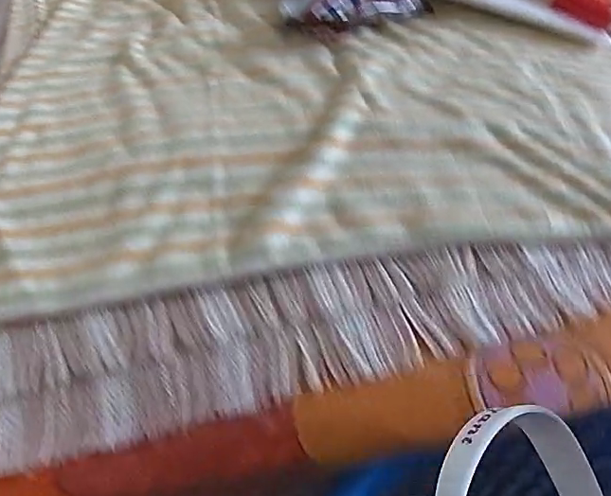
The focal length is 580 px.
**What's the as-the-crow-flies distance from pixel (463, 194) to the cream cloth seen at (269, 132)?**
Around 0.078 m.

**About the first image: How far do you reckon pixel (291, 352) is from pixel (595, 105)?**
Looks like 0.190 m.

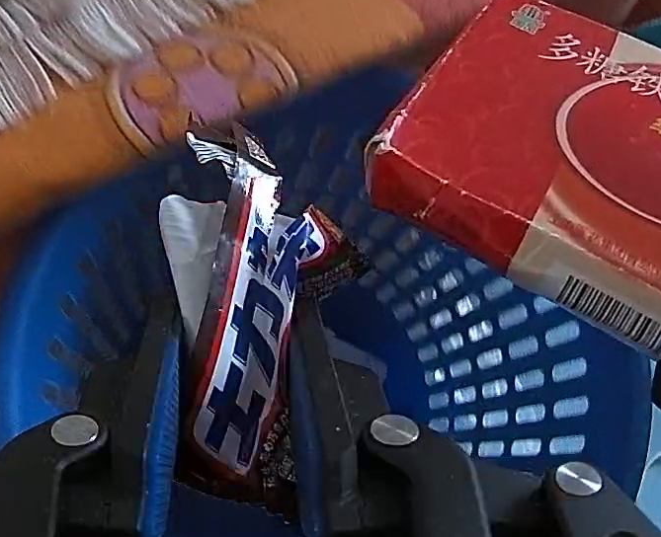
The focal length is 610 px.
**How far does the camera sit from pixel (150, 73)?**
Close to 0.157 m.

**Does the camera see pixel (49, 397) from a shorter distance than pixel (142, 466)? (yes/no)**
No

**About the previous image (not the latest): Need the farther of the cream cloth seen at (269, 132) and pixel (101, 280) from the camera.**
The cream cloth seen at (269, 132) is farther.

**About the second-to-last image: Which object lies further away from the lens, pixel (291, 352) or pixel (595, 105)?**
Pixel (595, 105) is the farther one.

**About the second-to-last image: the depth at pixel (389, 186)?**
0.213 m from the camera.

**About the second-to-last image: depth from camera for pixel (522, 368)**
Somewhere near 0.175 m.

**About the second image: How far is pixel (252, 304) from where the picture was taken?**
Approximately 0.111 m.

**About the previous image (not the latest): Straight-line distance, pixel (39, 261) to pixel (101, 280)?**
About 0.028 m.

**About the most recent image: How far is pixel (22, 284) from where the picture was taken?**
It's about 0.178 m away.

